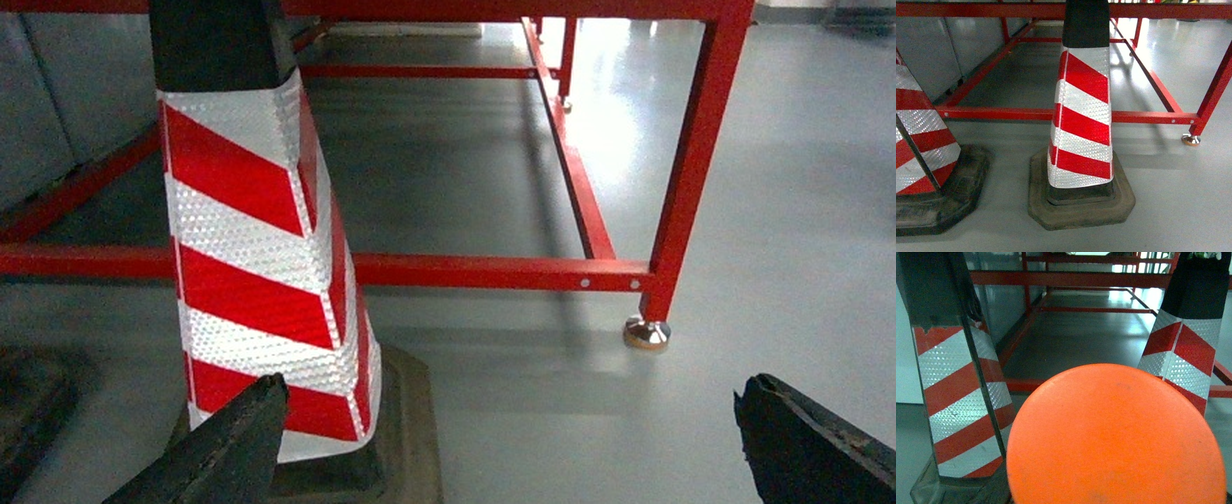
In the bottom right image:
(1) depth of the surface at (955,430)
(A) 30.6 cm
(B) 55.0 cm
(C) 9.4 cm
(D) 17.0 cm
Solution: (B) 55.0 cm
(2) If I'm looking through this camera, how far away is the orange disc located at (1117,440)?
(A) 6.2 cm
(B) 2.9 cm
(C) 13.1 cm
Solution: (A) 6.2 cm
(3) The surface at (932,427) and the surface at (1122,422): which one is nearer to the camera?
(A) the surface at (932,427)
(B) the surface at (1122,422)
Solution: (B) the surface at (1122,422)
